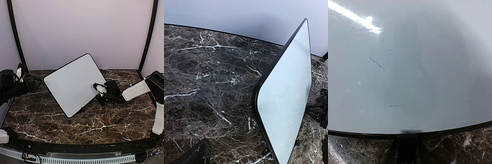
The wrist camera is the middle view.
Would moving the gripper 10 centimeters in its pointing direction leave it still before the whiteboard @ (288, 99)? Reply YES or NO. YES.
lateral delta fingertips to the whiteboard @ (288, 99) Estimate: 4.5 centimeters right.
